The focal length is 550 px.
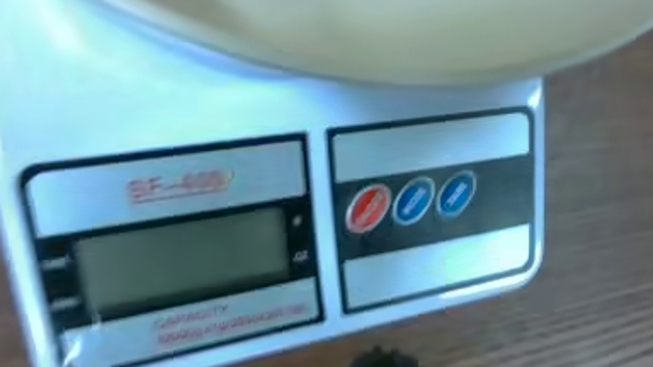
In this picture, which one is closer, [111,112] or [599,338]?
[111,112]

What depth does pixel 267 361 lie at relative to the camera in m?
0.17

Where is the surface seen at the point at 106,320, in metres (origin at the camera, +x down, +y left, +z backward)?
(0.034, 0.054, -0.143)

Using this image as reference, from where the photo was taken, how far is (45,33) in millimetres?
130

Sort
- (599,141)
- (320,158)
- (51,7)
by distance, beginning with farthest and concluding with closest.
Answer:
(599,141) → (320,158) → (51,7)

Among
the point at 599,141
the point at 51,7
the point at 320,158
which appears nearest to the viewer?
the point at 51,7

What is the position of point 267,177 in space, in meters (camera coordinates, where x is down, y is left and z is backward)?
(-0.002, 0.015, -0.147)

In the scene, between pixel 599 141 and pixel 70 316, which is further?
pixel 599 141

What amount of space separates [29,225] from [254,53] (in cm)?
9.5

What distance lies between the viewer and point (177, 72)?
0.450 ft

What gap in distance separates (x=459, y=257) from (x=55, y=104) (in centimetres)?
11.7

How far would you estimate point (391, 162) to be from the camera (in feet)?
0.51

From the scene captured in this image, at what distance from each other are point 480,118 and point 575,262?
0.260ft

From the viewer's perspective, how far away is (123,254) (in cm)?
14.1

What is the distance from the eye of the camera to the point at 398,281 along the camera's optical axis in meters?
0.17

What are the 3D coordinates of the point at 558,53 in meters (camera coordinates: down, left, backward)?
(-0.019, -0.033, -0.076)

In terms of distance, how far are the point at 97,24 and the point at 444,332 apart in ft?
0.46

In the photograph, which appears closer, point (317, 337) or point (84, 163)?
point (84, 163)

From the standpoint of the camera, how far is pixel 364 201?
0.16m

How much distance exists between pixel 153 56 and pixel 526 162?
4.39 inches

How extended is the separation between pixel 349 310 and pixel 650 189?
0.14m

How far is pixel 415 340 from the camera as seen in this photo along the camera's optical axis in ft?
0.60

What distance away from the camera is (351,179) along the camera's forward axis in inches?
6.07
